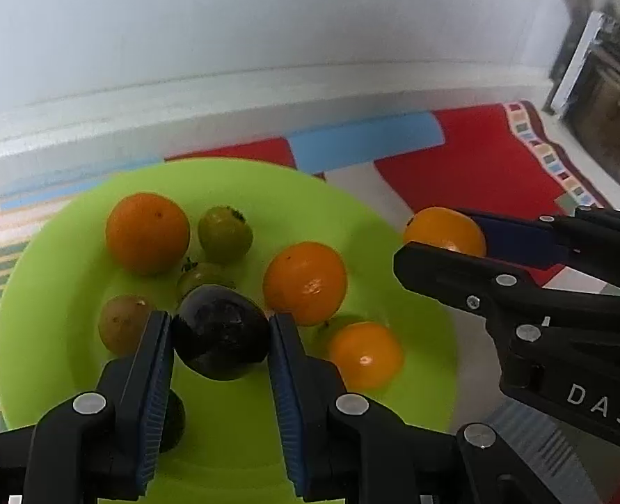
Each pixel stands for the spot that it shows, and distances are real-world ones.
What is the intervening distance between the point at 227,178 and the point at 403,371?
0.475 feet

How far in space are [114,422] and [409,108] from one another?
0.338m

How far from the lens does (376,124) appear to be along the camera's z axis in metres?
0.328

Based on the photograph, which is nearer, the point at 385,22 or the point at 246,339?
the point at 246,339

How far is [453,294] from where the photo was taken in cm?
13.5

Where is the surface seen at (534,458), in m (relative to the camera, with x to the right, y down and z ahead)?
(0.128, 0.112, 0.192)

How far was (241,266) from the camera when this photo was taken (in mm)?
222

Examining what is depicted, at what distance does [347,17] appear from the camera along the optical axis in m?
0.263

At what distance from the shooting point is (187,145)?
0.825 feet

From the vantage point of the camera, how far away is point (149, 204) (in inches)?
7.44

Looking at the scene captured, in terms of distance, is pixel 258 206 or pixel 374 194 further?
pixel 374 194

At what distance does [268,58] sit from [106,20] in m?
0.110

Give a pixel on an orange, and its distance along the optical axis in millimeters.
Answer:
(442, 229), 159 millimeters

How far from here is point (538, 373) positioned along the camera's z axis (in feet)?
0.289

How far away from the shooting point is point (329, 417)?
8.2 cm

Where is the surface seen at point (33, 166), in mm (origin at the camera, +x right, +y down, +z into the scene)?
(-153, -47, 199)

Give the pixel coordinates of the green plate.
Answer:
(57, 369)

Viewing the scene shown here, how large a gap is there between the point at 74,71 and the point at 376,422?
0.219m

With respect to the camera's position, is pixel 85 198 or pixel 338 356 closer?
pixel 338 356
